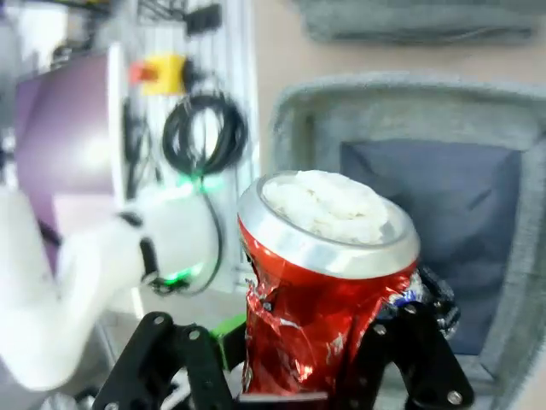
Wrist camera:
<question>Please determine how far apart the dented red wall at (317, 318) and the point at (462, 12) are.
A: 20.5cm
B: 14.4cm
C: 29.1cm
D: 10.1cm</question>
<answer>A</answer>
<question>What's the distance from my viewpoint to the dented red wall at (317, 318)?
A: 8.7cm
B: 13.8cm
C: 34.2cm
D: 21.7cm</question>
<answer>A</answer>
<question>Tell me the distance from the viewpoint to the point at (462, 12).
A: 35.5cm
B: 22.7cm
C: 14.5cm</question>
<answer>C</answer>
<question>distance camera the point at (412, 61)
A: 43.5cm
B: 22.4cm
C: 163.6cm
D: 84.3cm</question>
<answer>B</answer>
